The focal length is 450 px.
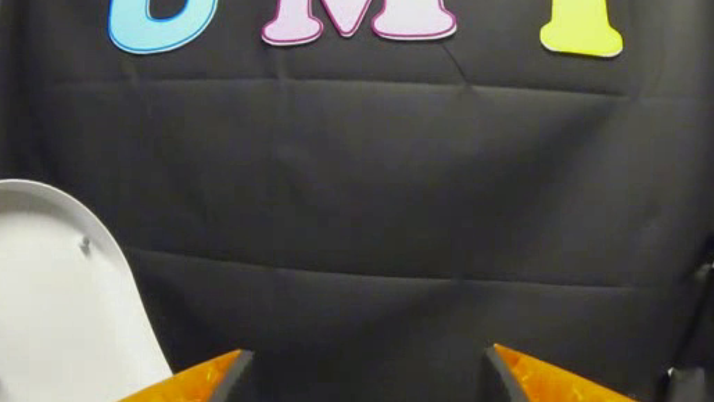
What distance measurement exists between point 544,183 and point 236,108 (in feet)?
1.831

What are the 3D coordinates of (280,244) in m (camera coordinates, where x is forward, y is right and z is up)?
(0.784, -0.133, -0.089)

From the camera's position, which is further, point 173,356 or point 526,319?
point 173,356

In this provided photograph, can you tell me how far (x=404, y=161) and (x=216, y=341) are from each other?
0.530 metres

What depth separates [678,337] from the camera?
66.6 cm

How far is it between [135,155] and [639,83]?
3.153ft

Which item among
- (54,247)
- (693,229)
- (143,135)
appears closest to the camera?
(54,247)

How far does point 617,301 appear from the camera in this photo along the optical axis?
67.5 cm

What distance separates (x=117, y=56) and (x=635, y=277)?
1.138 m

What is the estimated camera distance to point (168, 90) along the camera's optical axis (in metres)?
0.821

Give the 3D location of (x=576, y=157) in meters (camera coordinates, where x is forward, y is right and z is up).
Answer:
(0.678, 0.357, 0.077)

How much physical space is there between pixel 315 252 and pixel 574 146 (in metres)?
0.481

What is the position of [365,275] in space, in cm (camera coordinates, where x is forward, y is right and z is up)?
(75.7, 1.3, -14.4)

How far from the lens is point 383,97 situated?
2.438ft

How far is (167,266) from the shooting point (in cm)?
83.3

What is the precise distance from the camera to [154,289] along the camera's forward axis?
84.1 cm

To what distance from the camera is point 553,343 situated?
2.294ft

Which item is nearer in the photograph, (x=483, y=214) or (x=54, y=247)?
(x=54, y=247)

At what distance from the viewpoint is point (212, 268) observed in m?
0.812

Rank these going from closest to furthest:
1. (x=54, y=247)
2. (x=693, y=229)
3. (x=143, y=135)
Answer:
(x=54, y=247), (x=693, y=229), (x=143, y=135)

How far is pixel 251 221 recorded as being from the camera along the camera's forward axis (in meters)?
0.793

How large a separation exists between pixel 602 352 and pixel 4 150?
1.461 metres

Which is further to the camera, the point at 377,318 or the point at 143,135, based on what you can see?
the point at 143,135
